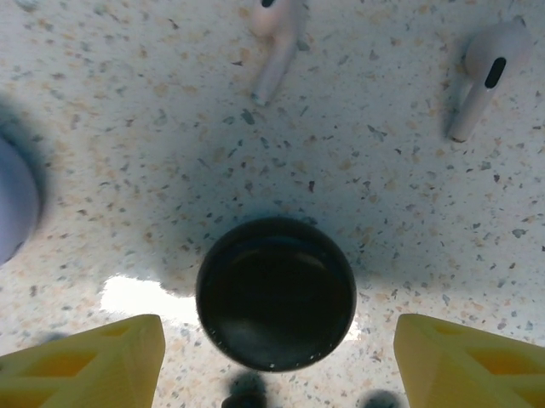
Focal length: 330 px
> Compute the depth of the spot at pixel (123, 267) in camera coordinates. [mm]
114 millimeters
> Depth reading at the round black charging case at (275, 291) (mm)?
99 millimeters
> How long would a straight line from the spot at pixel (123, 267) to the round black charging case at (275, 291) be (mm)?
55 millimeters
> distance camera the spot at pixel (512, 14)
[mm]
96 millimeters
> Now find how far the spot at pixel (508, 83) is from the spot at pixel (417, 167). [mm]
36 millimeters
